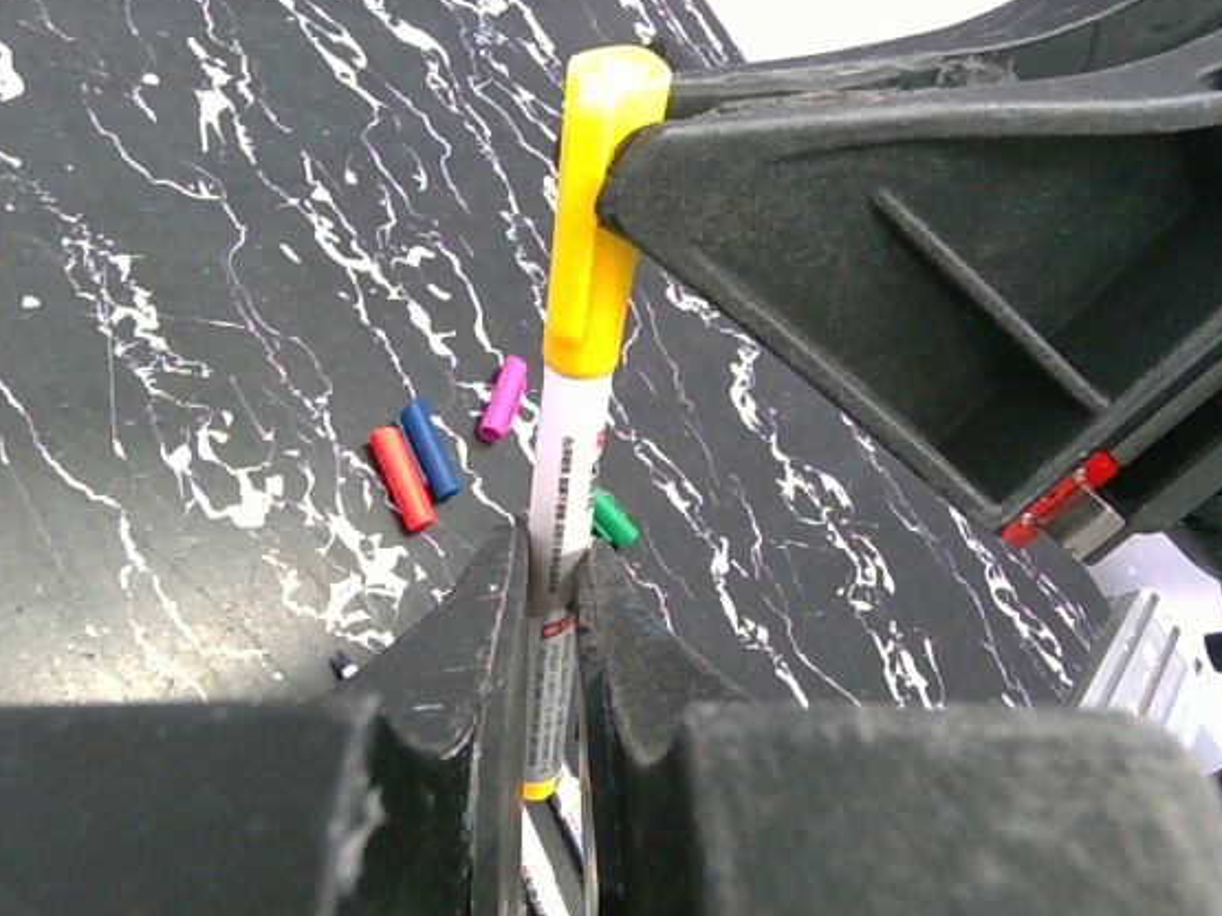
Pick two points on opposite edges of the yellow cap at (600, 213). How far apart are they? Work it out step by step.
Real size ≈ 4.2 cm
Edges: (580, 376), (622, 44)
Size in the image = √((622 - 580)² + (376 - 44)²) = 335 px
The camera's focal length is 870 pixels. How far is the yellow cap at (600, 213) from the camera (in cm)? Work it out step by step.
Depth = focal length · real size / size in the image = 870 · 4.2 / 335 = 10.9 cm
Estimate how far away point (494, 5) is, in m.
0.524
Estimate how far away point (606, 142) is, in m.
0.102
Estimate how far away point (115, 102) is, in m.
0.349
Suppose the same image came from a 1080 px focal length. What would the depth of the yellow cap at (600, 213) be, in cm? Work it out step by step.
Depth = focal length · real size / size in the image = 1080 · 4.2 / 335 = 13.5 cm
